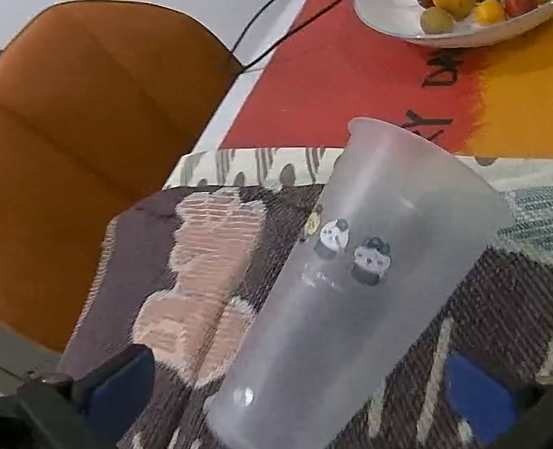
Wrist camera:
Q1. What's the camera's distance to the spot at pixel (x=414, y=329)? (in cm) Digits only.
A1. 21

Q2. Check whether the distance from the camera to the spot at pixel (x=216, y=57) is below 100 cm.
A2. Yes.

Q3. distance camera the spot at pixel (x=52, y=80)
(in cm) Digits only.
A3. 60

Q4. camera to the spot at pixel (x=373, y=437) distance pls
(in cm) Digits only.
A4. 22

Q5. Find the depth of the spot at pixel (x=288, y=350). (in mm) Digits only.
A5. 202

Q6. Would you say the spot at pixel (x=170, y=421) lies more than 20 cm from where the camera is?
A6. Yes.

